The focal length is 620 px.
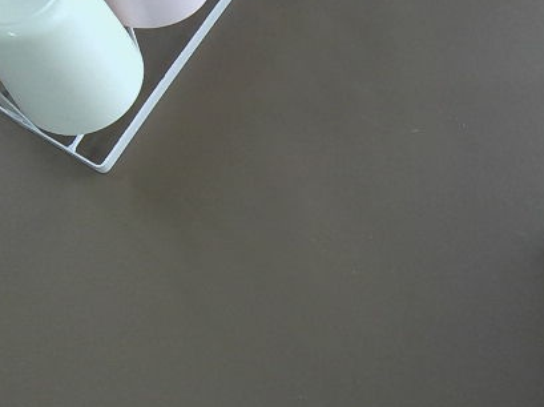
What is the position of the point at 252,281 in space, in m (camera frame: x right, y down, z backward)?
(-0.013, 0.052, -0.415)

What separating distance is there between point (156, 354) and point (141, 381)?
1.8cm

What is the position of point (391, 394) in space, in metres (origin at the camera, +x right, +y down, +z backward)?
(0.077, 0.123, -0.398)

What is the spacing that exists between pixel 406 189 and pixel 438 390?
0.135m

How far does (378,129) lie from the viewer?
441 millimetres

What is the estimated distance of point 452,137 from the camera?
0.441 meters

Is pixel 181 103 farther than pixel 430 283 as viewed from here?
Yes

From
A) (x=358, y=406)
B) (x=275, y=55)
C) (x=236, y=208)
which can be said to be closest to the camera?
(x=358, y=406)

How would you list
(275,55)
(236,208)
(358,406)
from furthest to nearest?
(275,55) → (236,208) → (358,406)

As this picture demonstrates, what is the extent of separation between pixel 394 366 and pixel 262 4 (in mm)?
277

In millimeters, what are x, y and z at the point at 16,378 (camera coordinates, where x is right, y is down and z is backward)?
(-162, 111, -399)

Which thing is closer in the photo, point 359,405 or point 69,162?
point 359,405

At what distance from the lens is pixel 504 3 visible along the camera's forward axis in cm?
46.7

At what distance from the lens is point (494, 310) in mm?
411

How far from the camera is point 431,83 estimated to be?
45.0 centimetres

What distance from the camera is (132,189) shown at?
1.409 ft

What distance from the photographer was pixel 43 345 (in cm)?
40.4

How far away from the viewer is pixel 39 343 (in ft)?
1.326

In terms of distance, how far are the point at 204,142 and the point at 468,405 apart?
249 mm

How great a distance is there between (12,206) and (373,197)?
247 mm

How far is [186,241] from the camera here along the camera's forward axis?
421 millimetres

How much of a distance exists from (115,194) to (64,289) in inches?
2.78

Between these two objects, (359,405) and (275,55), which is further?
(275,55)
